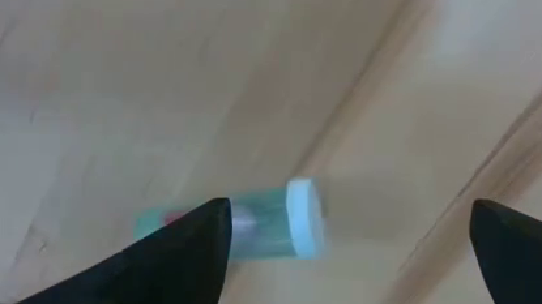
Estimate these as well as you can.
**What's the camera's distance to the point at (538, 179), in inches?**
5.5

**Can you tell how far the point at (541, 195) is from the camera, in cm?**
14.0

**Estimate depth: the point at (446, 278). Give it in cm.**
15.5

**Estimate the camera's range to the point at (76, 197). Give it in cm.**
16.1

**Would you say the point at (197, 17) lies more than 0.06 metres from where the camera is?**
yes

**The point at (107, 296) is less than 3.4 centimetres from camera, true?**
no

